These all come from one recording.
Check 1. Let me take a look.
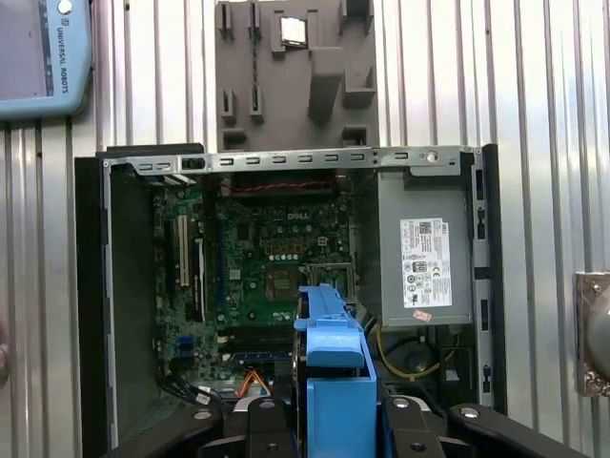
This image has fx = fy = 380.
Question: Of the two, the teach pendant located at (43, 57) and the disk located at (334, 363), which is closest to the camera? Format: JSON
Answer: {"value": "disk"}

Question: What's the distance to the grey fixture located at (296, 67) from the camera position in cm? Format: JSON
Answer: {"value_cm": 48.7}

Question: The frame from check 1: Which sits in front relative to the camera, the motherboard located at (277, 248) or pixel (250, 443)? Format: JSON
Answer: {"value": "pixel (250, 443)"}

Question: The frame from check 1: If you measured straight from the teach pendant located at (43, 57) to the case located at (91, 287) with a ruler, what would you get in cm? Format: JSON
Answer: {"value_cm": 33.2}

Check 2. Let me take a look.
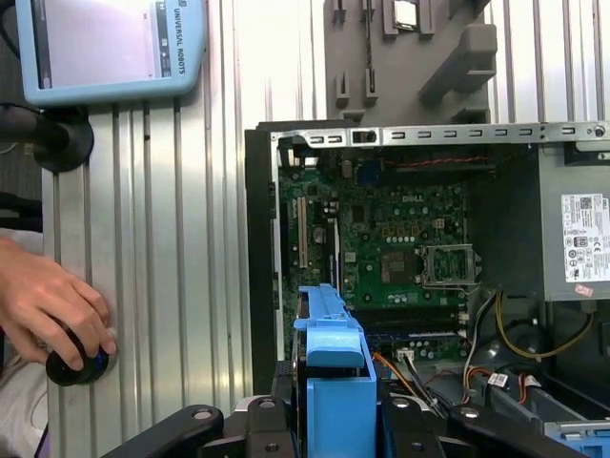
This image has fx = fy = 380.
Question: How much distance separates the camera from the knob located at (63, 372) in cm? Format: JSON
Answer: {"value_cm": 42.9}

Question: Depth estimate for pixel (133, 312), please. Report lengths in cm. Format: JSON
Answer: {"value_cm": 48.5}

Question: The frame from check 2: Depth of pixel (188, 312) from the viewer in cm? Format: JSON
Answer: {"value_cm": 48.6}

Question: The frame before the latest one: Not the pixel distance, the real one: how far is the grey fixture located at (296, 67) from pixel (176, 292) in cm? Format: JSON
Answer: {"value_cm": 32.4}

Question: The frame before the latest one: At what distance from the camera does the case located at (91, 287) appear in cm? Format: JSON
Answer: {"value_cm": 31.4}

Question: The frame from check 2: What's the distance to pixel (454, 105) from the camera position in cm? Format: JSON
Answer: {"value_cm": 48.8}

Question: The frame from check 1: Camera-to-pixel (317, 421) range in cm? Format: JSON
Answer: {"value_cm": 11.6}

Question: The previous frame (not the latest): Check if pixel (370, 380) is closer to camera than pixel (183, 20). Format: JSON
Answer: {"value": true}

